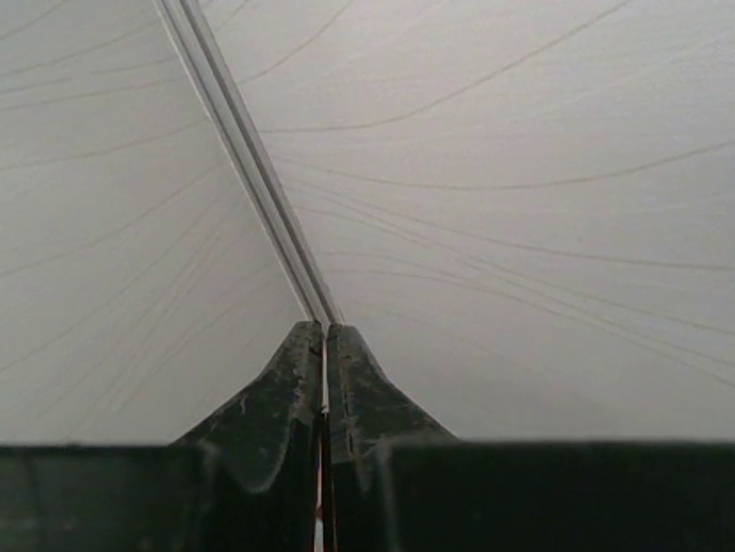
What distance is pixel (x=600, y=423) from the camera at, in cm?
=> 71.7 cm
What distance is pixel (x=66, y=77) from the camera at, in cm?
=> 66.1 cm
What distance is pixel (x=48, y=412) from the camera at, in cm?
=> 69.4 cm
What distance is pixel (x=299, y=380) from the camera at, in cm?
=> 10.5 cm
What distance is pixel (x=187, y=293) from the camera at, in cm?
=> 79.2 cm
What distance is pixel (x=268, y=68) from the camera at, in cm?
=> 70.1 cm
